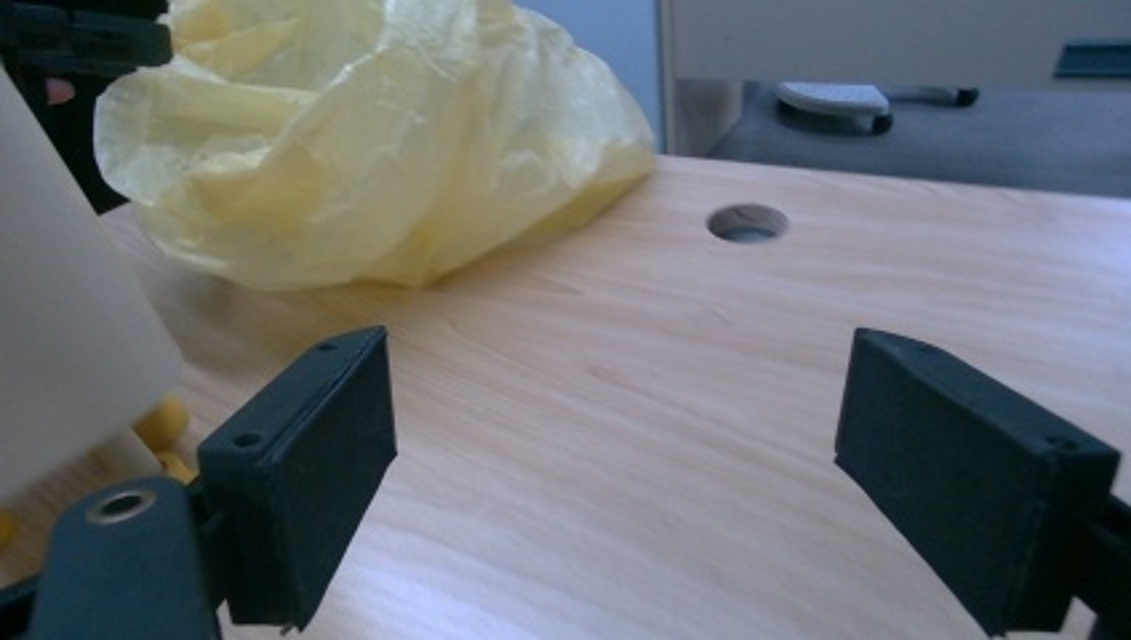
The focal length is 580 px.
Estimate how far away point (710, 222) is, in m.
0.371
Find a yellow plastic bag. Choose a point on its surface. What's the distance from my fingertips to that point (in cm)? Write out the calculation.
Where the fingertips would meet: pixel (609, 353), depth ≈ 11.2 cm
Yellow plastic bag: pixel (358, 140), depth ≈ 30.4 cm
Ahead = object depth − fingertip depth = 30.4 − 11.2 = 19.2 cm
Right of the fingertips ≈ -11.7 cm
Down from the fingertips ≈ -10.1 cm
Distance = √(ahead² + right² + down²) = √(19.2² + (-11.7)² + (-10.1)²) = 24.6 cm
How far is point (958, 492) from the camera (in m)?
0.074
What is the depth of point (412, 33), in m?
0.309
